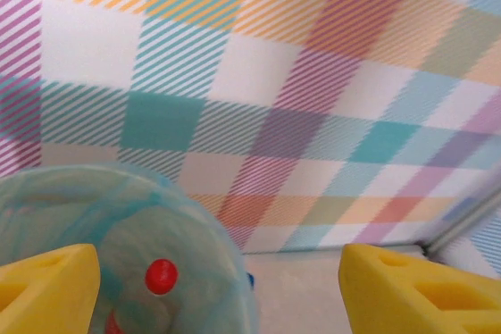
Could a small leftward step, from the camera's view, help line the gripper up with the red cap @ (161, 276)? Yes
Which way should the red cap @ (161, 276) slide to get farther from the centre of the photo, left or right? Left
